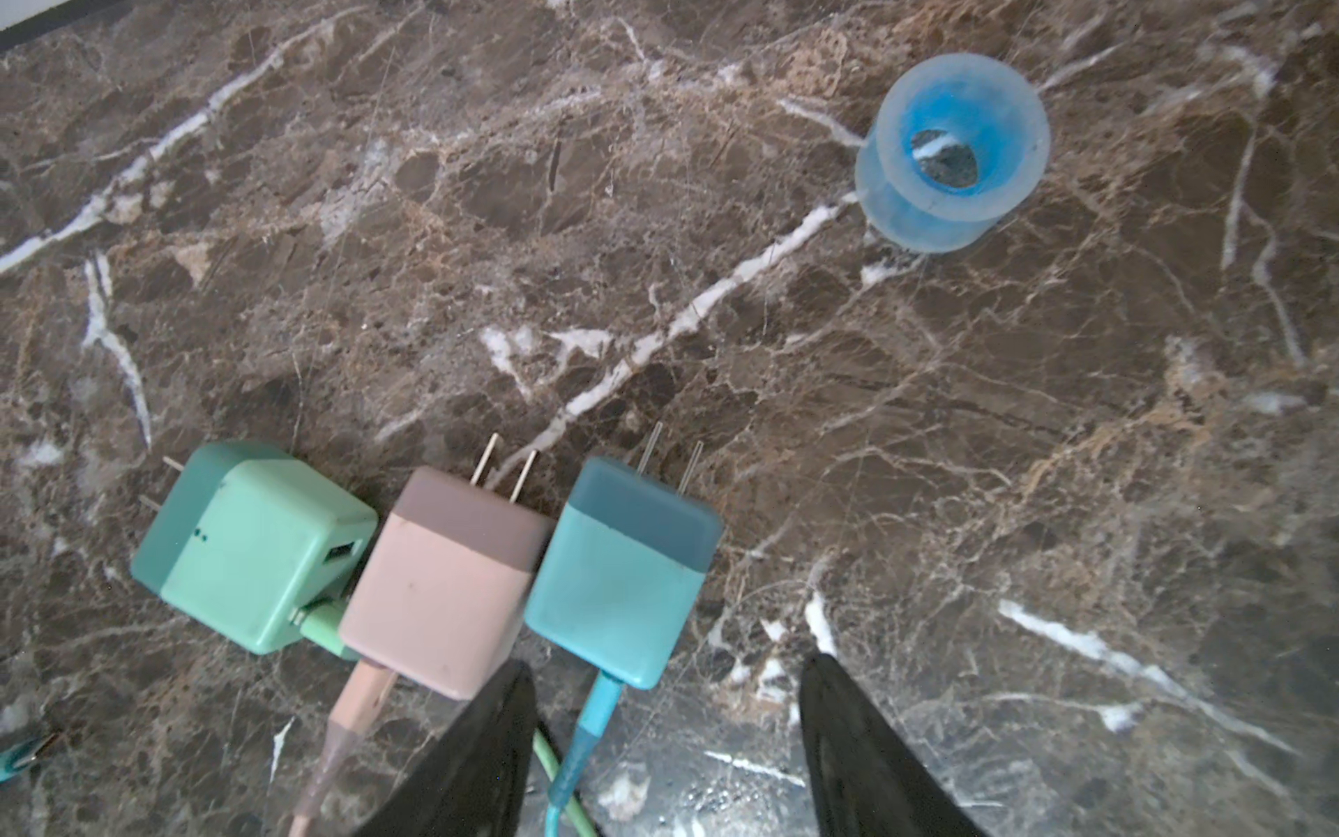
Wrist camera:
> Is a gripper opening of 9.7 centimetres too small to fit around the free pink socket?
Nope
> How should the teal plug at pixel 258,538 be displaced, using the camera's left/right, up/down and forward/back directions, so that it sits where the free pink socket at pixel 443,585 is? A rough figure will do.
Right 5 centimetres, down 1 centimetre, back 1 centimetre
